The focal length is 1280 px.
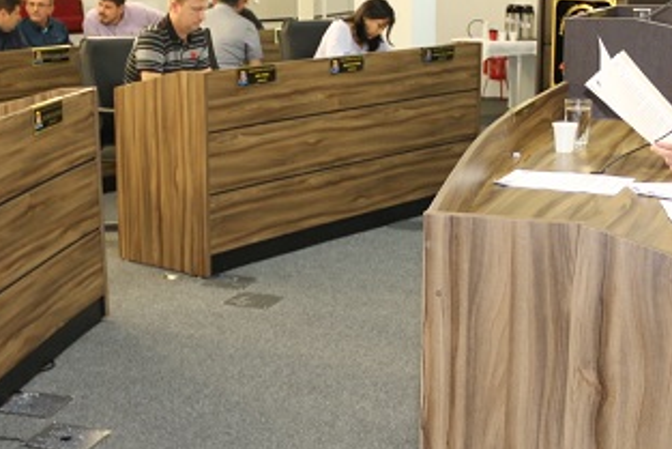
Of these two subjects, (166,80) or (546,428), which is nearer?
(546,428)

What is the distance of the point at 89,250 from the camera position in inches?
215

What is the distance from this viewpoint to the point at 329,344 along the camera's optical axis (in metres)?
5.26

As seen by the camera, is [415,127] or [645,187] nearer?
[645,187]

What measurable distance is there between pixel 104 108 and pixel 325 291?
1804 millimetres

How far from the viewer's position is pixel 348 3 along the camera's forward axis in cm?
1399

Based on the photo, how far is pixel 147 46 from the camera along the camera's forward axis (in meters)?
6.48

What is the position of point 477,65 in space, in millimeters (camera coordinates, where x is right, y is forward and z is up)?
(856, 7896, 968)

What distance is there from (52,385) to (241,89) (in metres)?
2.06

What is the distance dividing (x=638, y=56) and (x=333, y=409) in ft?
5.15

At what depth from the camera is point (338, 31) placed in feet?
24.5

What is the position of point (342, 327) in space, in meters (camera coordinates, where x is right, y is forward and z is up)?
(0.02, 5.50, -0.44)

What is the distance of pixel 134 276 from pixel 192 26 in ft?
4.37

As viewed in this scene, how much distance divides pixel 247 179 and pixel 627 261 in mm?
4225

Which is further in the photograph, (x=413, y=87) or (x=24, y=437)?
(x=413, y=87)

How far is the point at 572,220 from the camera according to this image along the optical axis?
8.29 ft

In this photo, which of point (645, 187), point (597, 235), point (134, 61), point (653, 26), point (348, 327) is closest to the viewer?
point (597, 235)

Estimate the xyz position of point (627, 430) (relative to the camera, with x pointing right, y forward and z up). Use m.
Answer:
(0.52, 2.35, -0.37)

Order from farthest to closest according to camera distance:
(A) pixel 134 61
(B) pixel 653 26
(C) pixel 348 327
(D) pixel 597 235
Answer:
(A) pixel 134 61
(C) pixel 348 327
(B) pixel 653 26
(D) pixel 597 235

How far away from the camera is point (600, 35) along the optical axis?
172 inches

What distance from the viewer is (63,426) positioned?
14.3 feet

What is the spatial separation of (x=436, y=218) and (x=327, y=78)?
446cm

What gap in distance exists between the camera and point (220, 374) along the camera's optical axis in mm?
4899
